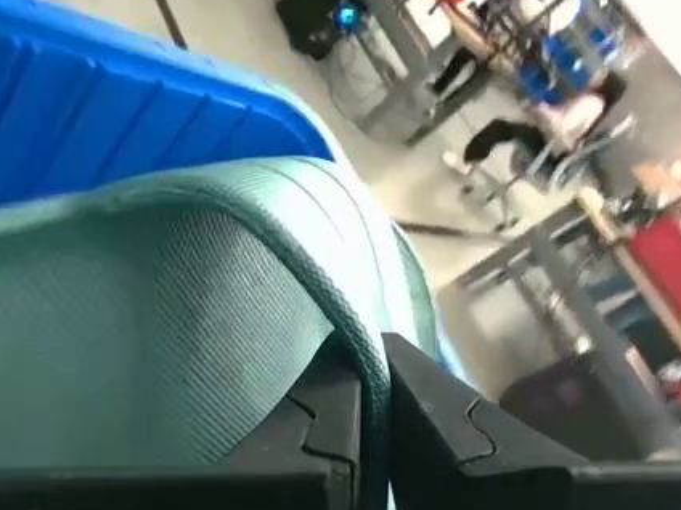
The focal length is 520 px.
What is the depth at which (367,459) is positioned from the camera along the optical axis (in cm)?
8.2

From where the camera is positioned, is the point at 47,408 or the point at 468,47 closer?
the point at 47,408

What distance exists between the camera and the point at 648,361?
2.569 metres

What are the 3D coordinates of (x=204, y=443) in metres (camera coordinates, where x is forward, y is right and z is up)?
(0.127, -0.034, -0.047)

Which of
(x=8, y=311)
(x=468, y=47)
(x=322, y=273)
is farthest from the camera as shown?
(x=468, y=47)

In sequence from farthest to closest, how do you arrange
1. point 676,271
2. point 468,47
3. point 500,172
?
point 500,172, point 468,47, point 676,271

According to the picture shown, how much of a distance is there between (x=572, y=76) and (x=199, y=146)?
3827 millimetres

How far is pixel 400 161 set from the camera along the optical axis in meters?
3.440

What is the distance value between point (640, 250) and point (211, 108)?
2527mm

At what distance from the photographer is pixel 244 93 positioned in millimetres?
300

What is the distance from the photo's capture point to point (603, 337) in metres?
2.540

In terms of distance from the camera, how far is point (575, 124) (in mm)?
3291

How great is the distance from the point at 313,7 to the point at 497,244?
2.043 metres

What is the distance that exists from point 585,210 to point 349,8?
1.804 metres

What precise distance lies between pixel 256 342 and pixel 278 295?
13 mm

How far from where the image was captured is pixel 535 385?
245.5cm

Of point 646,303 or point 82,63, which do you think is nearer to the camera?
point 82,63

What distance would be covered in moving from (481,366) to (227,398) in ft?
8.920

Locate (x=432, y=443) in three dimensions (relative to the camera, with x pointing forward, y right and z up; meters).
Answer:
(0.064, 0.011, -0.023)

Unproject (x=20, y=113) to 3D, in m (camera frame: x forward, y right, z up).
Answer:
(0.244, -0.152, 0.067)

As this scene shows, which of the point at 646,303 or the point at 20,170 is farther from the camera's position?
the point at 646,303

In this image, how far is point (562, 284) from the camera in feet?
8.849

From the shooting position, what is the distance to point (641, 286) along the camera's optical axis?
234.5 cm
